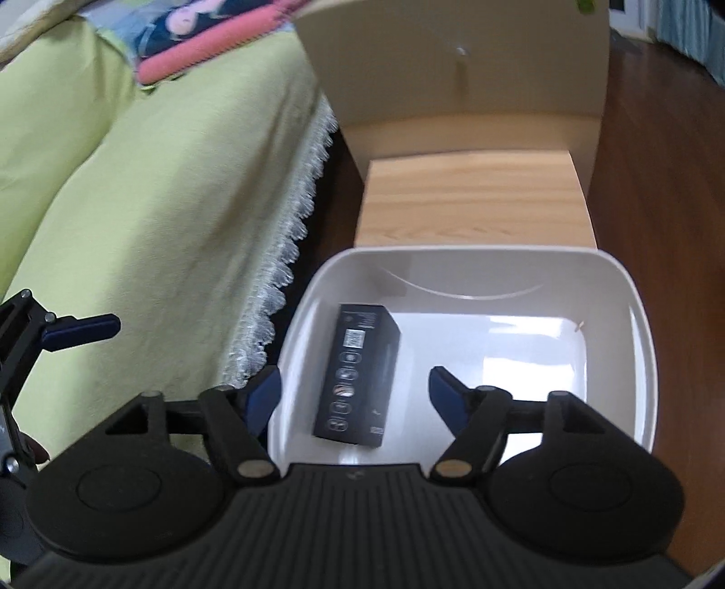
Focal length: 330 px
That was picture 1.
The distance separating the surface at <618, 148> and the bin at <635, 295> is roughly 75.9 centimeters.
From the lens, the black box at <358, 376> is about 27.8 centimeters away.
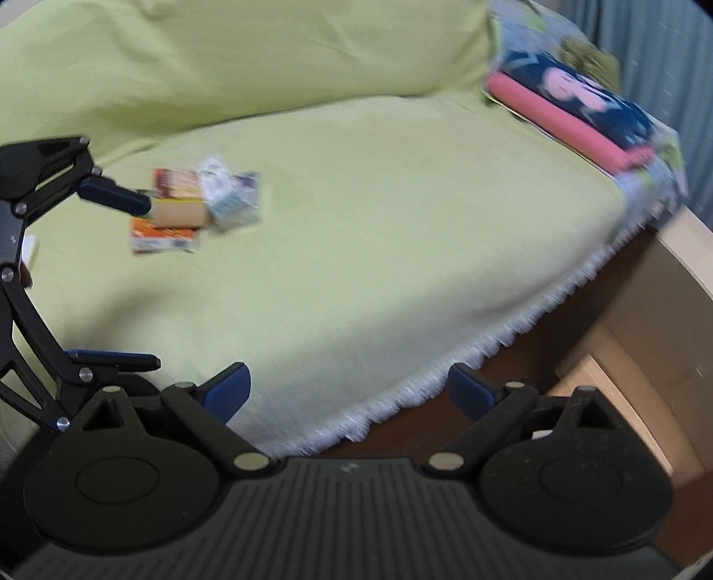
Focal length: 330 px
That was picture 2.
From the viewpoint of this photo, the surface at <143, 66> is 45.6 centimeters away.
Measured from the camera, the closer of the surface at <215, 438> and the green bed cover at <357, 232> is the surface at <215, 438>.
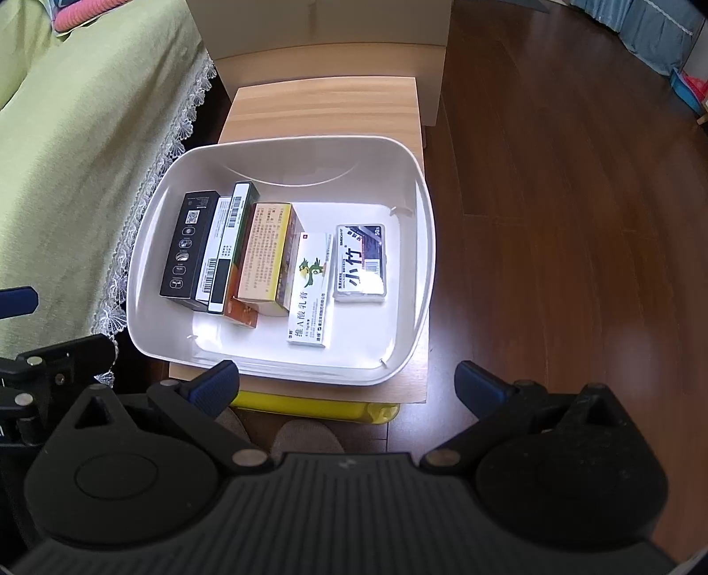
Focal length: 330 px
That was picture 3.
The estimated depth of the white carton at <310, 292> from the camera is 33.7 centimeters.
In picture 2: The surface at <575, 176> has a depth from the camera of 56.1 centimeters.
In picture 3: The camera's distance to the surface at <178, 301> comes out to 31.9 centimeters.
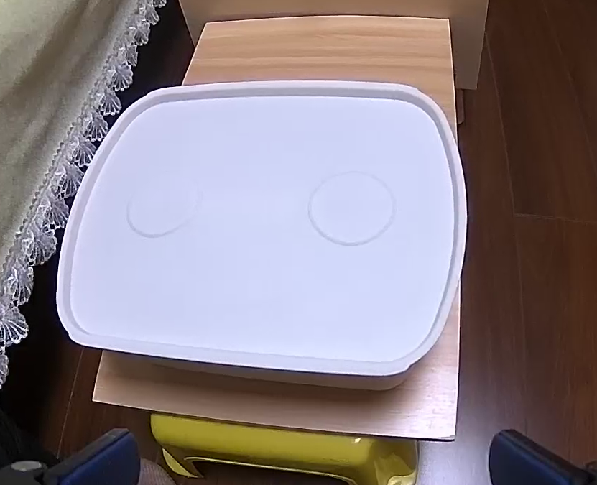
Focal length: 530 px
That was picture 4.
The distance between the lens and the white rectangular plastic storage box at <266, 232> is 34.7 centimeters.
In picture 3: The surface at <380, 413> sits 44.3 centimeters from the camera.
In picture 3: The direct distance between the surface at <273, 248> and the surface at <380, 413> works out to 28.7 centimeters.
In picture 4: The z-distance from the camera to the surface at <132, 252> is 35.9 centimeters.
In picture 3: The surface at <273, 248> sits 30.4 centimeters from the camera.
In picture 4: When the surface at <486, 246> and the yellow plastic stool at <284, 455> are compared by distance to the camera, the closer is the yellow plastic stool at <284, 455>.
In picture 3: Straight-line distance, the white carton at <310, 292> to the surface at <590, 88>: 115.6 centimeters.
